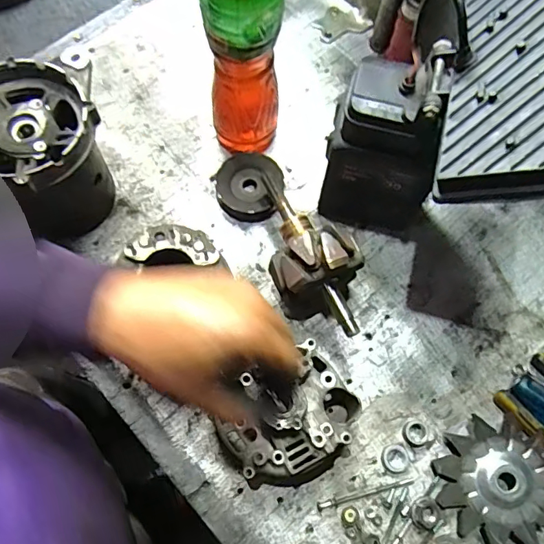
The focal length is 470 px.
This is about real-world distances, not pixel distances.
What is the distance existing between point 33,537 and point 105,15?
679 millimetres

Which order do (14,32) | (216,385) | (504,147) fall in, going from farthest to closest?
(14,32) → (504,147) → (216,385)

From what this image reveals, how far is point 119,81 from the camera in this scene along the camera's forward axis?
2.075 ft

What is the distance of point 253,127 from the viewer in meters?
0.561

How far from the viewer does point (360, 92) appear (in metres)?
0.418

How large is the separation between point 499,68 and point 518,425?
0.325m

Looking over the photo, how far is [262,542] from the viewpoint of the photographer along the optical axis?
42.8 cm

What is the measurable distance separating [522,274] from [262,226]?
0.305m

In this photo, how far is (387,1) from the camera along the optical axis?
0.607 metres

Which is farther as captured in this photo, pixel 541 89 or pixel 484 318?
pixel 484 318

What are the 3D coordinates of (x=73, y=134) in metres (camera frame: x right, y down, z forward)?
(-0.191, -0.128, 0.454)

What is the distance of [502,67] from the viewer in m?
0.364

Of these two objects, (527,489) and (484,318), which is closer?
(527,489)

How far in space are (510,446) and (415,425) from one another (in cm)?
8.8

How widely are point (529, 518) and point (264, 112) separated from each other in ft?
1.629

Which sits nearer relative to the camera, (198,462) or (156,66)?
(198,462)

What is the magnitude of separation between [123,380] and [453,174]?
1.208ft

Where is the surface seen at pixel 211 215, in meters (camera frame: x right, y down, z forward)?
(-0.073, -0.063, 0.560)

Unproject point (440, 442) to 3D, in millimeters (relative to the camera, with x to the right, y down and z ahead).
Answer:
(172, 177, 472)

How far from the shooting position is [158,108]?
61.6 cm

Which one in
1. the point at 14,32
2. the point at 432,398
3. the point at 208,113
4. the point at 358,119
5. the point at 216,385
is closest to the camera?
the point at 216,385

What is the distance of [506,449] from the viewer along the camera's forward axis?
0.445 m

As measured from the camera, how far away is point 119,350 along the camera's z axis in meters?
0.273
